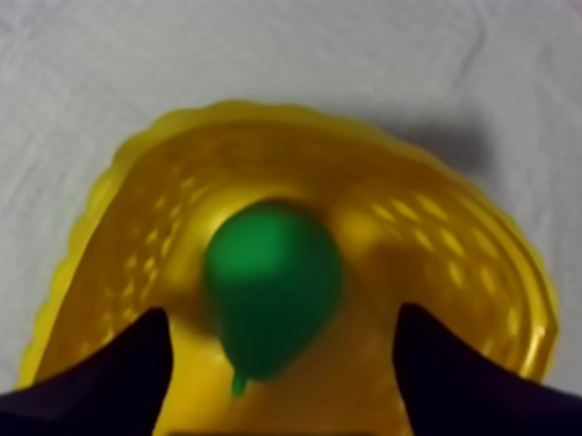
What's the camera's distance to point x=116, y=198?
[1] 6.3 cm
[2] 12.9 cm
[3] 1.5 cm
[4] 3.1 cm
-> [2] 12.9 cm
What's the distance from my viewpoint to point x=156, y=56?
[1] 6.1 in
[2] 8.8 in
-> [2] 8.8 in
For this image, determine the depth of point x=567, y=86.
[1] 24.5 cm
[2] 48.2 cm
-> [1] 24.5 cm
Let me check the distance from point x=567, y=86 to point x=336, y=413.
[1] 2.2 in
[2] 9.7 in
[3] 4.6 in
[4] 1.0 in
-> [2] 9.7 in
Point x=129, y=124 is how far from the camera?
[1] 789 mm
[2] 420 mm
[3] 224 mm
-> [3] 224 mm
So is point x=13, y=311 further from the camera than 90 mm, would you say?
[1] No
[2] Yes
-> [2] Yes
